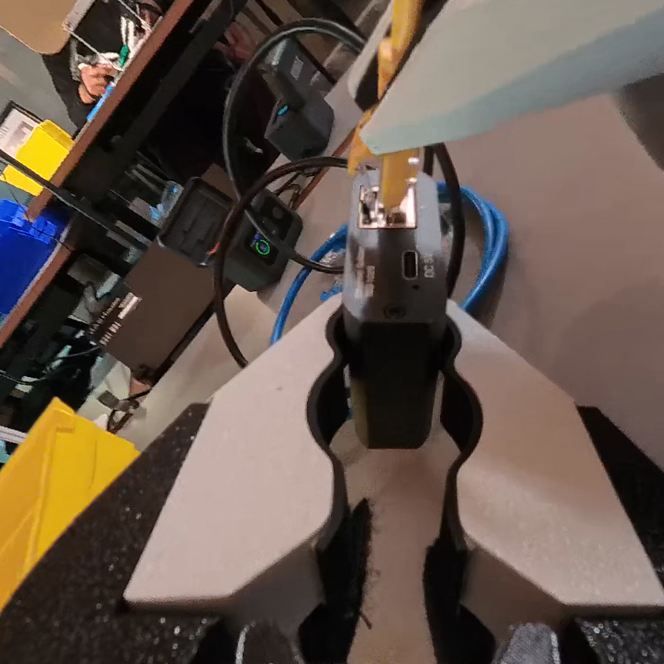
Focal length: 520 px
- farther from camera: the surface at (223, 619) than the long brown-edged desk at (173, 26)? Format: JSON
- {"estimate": false}
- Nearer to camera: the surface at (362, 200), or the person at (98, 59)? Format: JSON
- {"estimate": "surface at (362, 200)"}
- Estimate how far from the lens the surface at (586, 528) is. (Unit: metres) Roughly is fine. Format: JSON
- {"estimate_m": 0.07}
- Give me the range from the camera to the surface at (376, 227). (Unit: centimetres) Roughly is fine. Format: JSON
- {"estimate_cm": 12}
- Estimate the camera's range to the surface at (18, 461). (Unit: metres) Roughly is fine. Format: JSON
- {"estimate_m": 0.33}
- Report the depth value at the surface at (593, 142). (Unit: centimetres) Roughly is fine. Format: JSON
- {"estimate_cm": 24}
